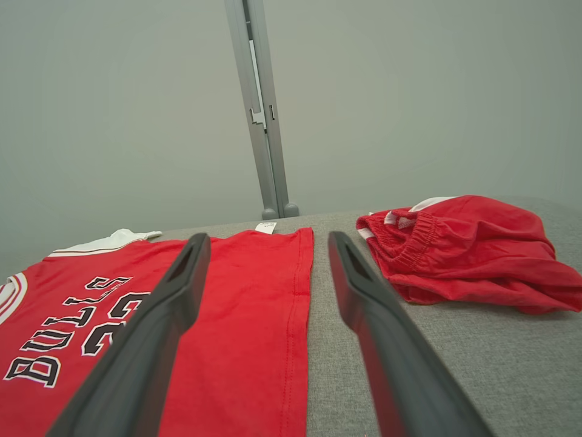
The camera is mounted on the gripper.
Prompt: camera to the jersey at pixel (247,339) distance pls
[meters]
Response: 0.245 m

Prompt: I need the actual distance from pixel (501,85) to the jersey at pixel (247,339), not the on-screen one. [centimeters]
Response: 66.2 cm

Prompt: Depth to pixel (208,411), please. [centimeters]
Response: 19.3 cm

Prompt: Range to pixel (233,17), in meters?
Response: 0.489 m

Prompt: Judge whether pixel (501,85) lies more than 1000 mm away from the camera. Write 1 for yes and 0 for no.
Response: 0

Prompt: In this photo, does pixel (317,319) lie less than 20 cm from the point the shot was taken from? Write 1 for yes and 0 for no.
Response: 0

